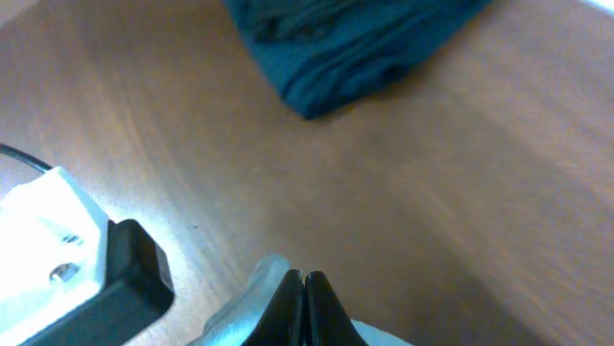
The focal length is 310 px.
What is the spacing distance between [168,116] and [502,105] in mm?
328

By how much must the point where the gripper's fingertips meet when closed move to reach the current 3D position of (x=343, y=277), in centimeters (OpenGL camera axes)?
(3.0, -4.5, -14.2)

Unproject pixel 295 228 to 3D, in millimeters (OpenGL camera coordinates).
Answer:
(-8, -47, -261)

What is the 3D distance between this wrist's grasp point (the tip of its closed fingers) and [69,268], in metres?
0.08

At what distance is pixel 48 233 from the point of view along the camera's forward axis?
0.381 feet

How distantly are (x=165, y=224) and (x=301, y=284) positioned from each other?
0.799 feet

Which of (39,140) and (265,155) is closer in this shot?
(265,155)

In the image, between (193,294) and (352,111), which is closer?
(193,294)

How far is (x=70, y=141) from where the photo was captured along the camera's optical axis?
0.36 metres

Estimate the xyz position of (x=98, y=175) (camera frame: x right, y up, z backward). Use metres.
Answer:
(-0.221, -0.004, -0.332)

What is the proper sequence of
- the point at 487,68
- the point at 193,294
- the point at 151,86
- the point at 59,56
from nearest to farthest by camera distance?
the point at 193,294 → the point at 487,68 → the point at 151,86 → the point at 59,56

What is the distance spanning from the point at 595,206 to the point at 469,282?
0.341 feet

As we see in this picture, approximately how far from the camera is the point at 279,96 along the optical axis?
1.045ft

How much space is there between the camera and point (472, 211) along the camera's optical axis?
0.23 metres

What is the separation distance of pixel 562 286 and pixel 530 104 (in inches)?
5.66

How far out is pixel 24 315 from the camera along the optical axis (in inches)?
3.87

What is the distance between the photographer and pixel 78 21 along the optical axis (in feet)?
1.51

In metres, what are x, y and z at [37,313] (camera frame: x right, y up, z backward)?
(-0.084, -0.045, -0.098)

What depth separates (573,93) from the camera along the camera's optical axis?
0.827ft

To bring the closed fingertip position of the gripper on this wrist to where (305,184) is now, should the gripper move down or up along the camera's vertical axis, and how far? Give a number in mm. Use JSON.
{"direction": "up", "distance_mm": 24}

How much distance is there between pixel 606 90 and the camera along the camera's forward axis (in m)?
0.25

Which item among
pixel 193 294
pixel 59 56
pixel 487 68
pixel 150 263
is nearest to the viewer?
pixel 150 263

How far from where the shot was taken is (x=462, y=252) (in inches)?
8.88

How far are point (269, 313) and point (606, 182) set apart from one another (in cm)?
27.5

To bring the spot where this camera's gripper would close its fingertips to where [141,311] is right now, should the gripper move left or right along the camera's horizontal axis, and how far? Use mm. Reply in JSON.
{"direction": "left", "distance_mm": 57}

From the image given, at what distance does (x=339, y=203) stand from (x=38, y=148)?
0.37 m

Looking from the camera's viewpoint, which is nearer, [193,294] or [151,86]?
[193,294]
